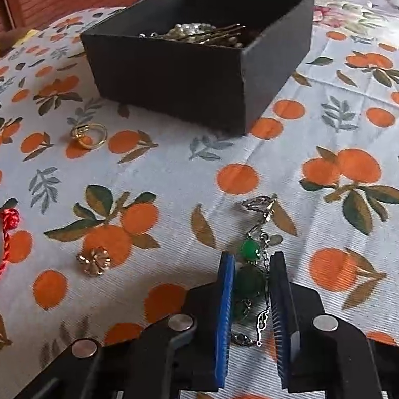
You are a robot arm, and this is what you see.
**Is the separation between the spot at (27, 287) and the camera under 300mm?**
yes

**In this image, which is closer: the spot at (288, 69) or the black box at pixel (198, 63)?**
the black box at pixel (198, 63)

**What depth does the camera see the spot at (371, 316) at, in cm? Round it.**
11cm

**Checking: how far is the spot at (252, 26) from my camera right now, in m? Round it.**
0.24m

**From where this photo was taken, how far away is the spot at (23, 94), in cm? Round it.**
26cm

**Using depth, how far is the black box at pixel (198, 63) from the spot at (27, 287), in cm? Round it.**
15cm

